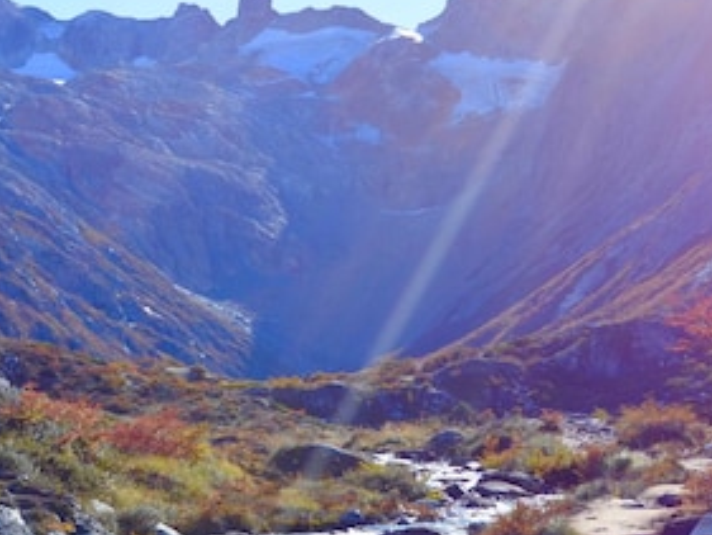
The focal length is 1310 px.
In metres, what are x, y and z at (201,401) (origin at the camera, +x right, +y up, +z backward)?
(-7.73, -6.72, -65.09)

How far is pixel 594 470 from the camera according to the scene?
43531 mm

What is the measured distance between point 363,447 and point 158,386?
52.6 feet

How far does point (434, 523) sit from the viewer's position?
118 feet

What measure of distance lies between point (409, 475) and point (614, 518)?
1211 cm

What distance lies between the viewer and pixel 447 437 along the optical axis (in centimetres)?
5794

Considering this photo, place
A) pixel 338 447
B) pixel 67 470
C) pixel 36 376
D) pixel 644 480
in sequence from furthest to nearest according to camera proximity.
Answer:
pixel 36 376 > pixel 338 447 > pixel 644 480 > pixel 67 470

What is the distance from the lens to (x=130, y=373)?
70518 mm

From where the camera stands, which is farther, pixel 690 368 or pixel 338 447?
pixel 690 368

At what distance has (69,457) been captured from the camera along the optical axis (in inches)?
1316

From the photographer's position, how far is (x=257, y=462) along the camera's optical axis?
4542cm

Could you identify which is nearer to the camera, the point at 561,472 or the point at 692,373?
the point at 561,472

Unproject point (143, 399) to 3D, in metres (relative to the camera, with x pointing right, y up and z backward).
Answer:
(-10.57, -6.55, -64.58)

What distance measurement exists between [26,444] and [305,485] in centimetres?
1150

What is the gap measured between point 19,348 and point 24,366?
388 centimetres

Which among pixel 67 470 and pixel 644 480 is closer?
pixel 67 470

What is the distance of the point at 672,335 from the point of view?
74395 mm

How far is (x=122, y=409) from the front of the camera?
6038cm

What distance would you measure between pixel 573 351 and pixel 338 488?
3610 centimetres

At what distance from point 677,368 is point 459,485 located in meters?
31.7

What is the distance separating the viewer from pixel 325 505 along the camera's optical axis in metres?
38.7

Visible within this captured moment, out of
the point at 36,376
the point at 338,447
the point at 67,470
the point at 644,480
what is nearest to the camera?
the point at 67,470

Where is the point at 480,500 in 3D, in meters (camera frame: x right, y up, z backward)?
(3.86, -7.26, -40.59)
